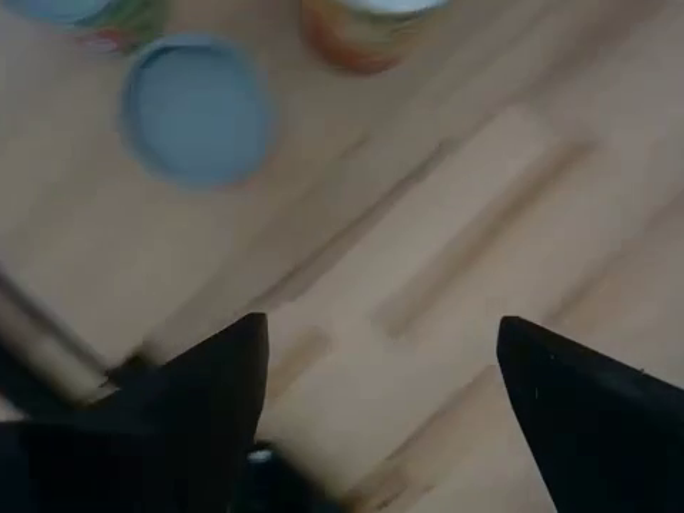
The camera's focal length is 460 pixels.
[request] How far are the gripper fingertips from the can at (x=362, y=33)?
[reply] 135mm
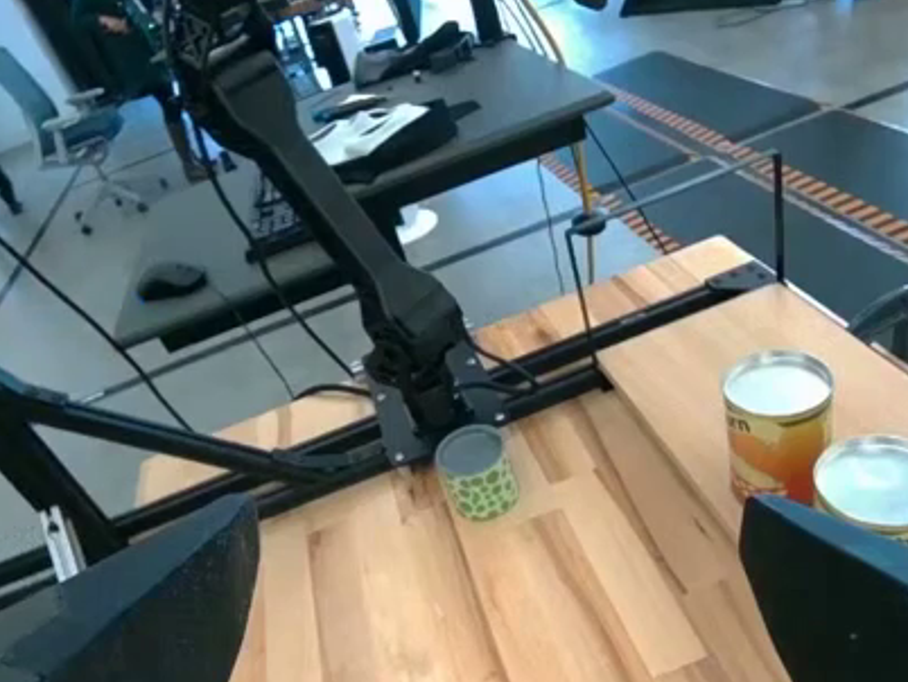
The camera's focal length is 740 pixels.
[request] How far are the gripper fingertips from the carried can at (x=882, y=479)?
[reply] 377mm
